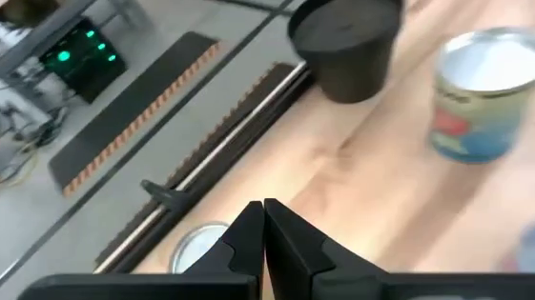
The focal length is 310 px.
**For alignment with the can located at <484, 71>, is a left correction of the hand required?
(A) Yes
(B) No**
(B)

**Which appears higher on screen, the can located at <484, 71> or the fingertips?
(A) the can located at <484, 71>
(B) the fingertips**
(A)

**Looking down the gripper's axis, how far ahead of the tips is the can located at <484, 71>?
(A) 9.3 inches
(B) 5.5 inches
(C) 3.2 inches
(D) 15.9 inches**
(B)

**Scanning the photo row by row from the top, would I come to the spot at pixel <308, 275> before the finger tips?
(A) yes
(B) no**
(B)

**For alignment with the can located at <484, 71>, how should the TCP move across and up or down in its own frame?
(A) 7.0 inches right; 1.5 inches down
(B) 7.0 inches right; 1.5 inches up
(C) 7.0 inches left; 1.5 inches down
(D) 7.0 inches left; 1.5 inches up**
(B)

